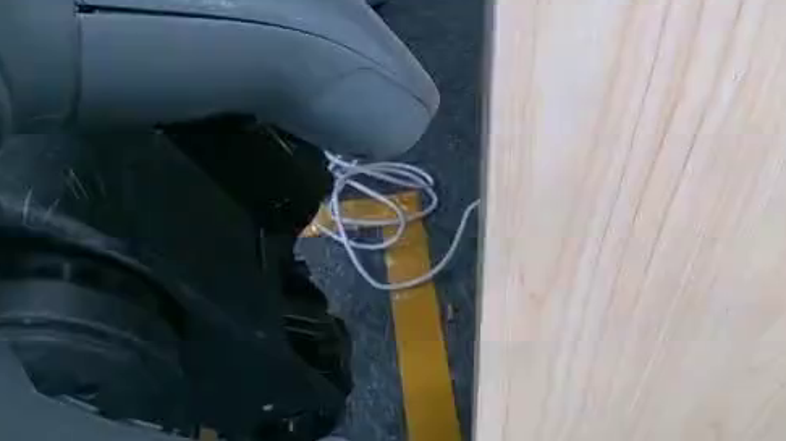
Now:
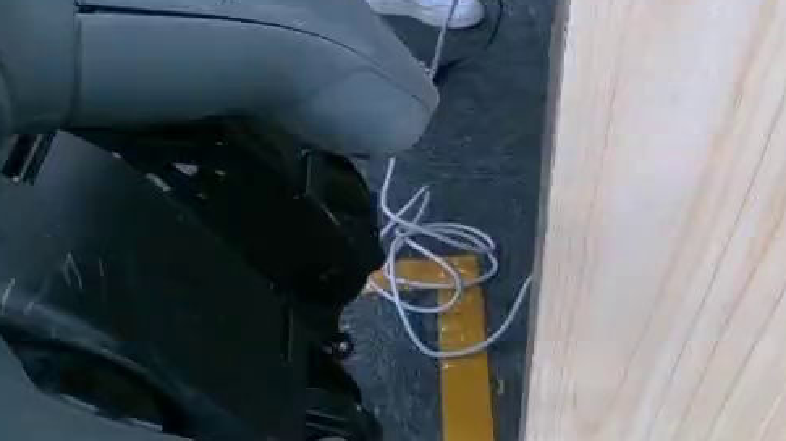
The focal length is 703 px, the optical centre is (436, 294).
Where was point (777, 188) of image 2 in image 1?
[673, 67]
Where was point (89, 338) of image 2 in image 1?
[100, 242]
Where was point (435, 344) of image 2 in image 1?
[384, 278]
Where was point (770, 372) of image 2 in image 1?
[682, 235]
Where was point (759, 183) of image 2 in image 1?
[659, 63]
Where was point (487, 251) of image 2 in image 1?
[427, 187]
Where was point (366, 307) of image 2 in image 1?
[314, 248]
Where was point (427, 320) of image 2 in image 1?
[375, 256]
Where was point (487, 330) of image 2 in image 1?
[432, 260]
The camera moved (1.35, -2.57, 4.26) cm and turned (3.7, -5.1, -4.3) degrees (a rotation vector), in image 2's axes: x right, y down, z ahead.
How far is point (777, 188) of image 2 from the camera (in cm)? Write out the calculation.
Match in image 1: (673, 67)
Lens distortion: small
Corrected for the turn = (673, 67) rotated by (-3.7, 5.1, 4.3) degrees = (755, 130)
Disparity in y = 130 - 188 = -58 px
Pixels from centre = 130 - 294 = -164 px
Depth = (focal length × move down - pixels from centre × move ahead) / disparity = (703 × (-2.57) - (-164) × 4.26) / (-58) = (-1806.71 - (-698.64)) / (-58) = -1108.07 / (-58) = 19.1 cm
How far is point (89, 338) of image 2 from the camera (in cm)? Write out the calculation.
Match in image 1: (100, 242)
Lens distortion: small
Corrected for the turn = (100, 242) rotated by (-3.7, 5.1, 4.3) degrees = (178, 267)
Disparity in x = 178 - 89 = 89 px
Pixels from centre = 178 - 436 = -258 px
Depth = (focal length × move right - pixels from centre × move ahead) / disparity = (703 × 1.35 - (-258) × 4.26) / 89 = (949.05 - (-1099.08)) / 89 = 2048.13 / 89 = 23.0 cm
